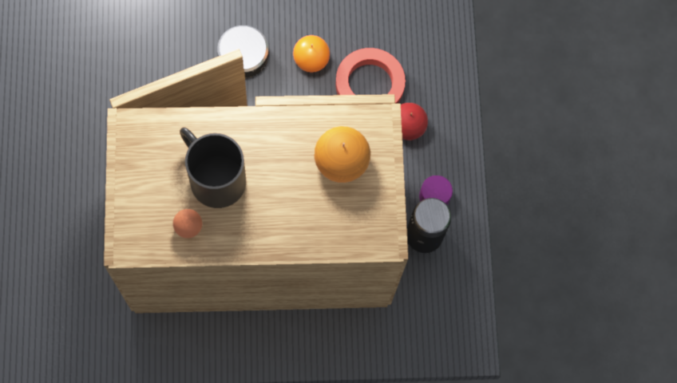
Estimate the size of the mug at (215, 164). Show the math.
True size ~ 7.8 cm
Edge pixels: (187, 170), (243, 160)
Size in pixels = sqrt((243 - 187)**2 + (170 - 160)**2) = 57 px
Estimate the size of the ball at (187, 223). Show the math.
True size ~ 3.9 cm
Edge pixels: (187, 209), (187, 238)
Size in pixels = 238 - 209 = 29 px
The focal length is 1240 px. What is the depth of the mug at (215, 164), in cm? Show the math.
Depth = focal length * true size / size in pixels = 1240 * 7.8 / 57 = 169.7 cm
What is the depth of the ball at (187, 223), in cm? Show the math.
Depth = focal length * true size / size in pixels = 1240 * 3.9 / 29 = 166.8 cm
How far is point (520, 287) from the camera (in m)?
2.907
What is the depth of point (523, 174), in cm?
298.9
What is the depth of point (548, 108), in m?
3.042
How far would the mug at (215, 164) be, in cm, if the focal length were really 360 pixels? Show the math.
Depth = focal length * true size / size in pixels = 360 * 7.8 / 57 = 49.3 cm
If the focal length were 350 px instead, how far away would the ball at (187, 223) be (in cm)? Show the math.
Depth = focal length * true size / size in pixels = 350 * 3.9 / 29 = 47.1 cm
